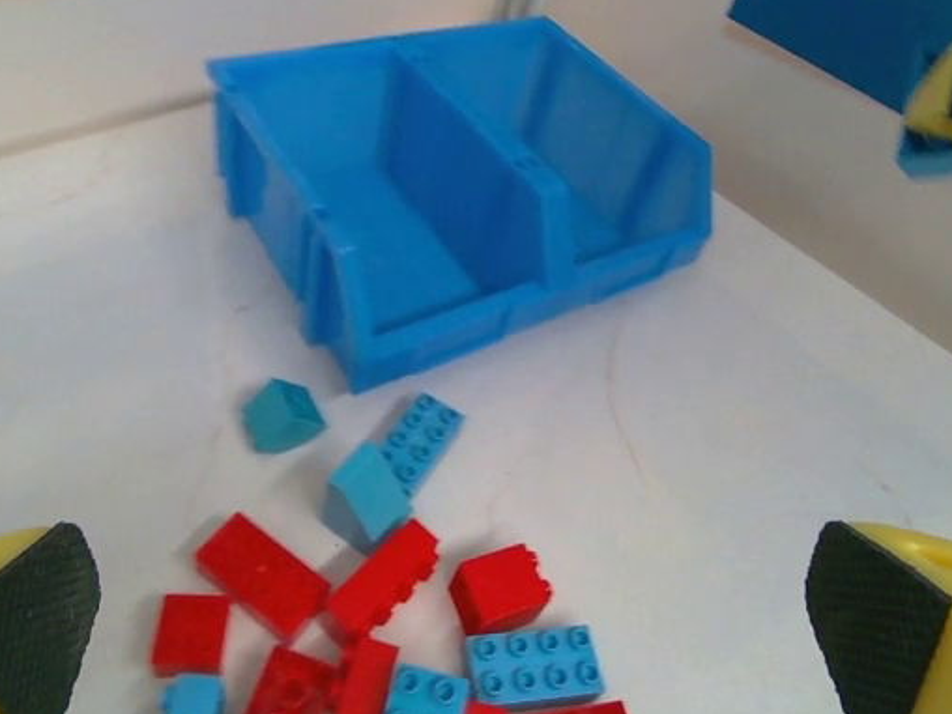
[request] Is the red lego @ x=242, y=559 to the right of the small teal brick @ x=530, y=668 or to the left of it, in the image?
[reply] Left
[request] To drag the small teal brick @ x=530, y=668 across to the red lego @ x=242, y=559, does it go up or down in the image?
[reply] Up
